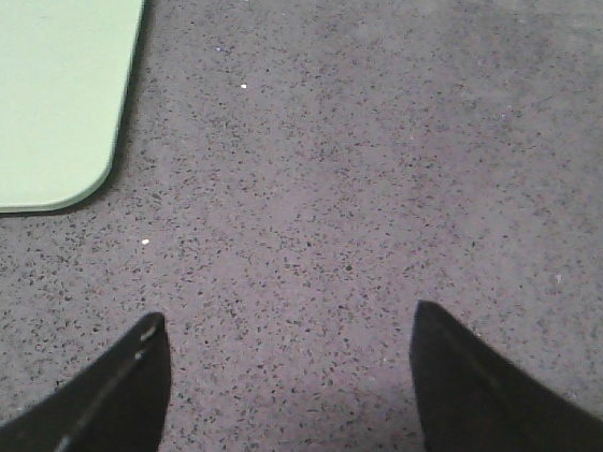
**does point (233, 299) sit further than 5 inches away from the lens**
Yep

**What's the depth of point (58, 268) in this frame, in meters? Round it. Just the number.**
0.29

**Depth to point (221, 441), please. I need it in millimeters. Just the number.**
245

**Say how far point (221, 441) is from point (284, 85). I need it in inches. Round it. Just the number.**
10

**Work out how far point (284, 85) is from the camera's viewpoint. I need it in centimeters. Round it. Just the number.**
38

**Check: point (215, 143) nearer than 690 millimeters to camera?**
Yep

